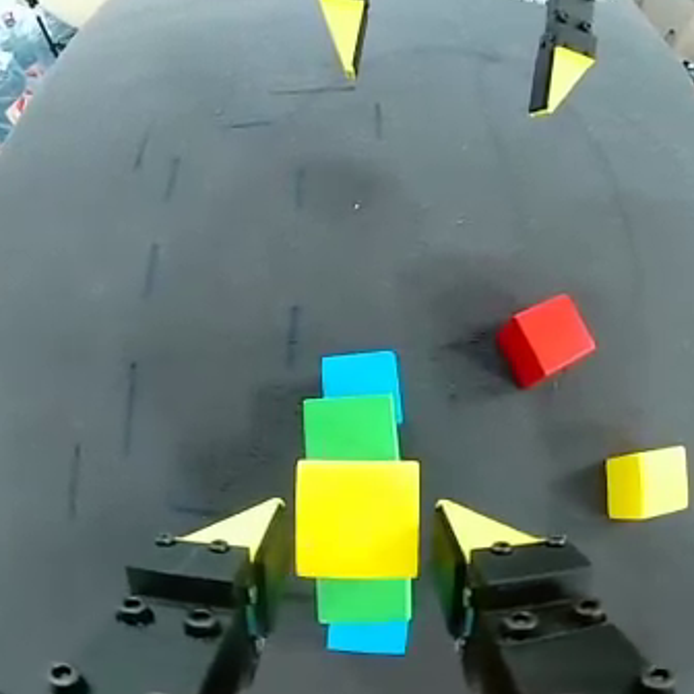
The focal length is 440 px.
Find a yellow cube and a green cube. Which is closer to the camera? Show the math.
Yellow cube: pixel (360, 507), depth ≈ 10.5 cm
Green cube: pixel (354, 426), depth ≈ 13.7 cm
Compare the depths: 10.5 < 13.7
Answer: yellow cube
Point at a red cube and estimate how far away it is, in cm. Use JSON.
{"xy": [548, 337], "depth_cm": 17.7}
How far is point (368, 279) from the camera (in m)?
0.22
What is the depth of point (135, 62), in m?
0.29
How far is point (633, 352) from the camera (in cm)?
20.5
